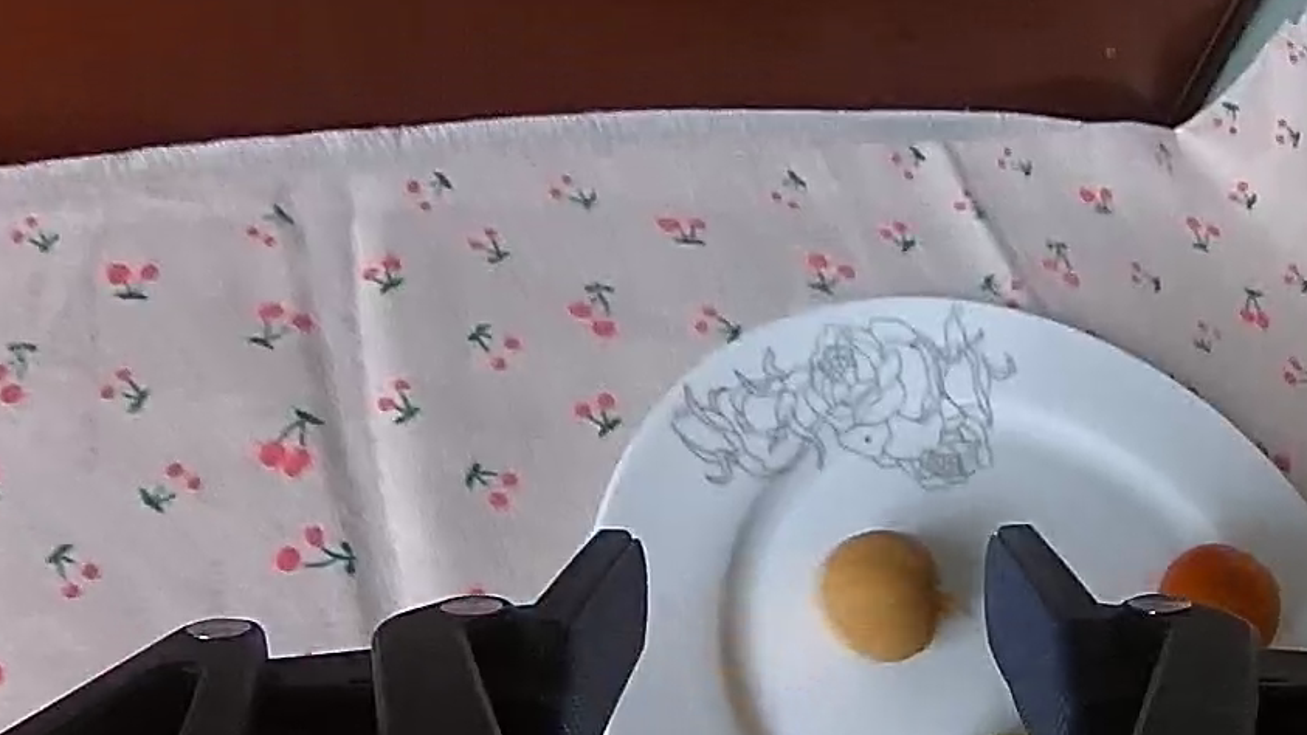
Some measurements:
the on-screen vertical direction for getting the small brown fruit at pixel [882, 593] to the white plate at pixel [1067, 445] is up
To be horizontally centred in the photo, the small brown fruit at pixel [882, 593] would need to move left.
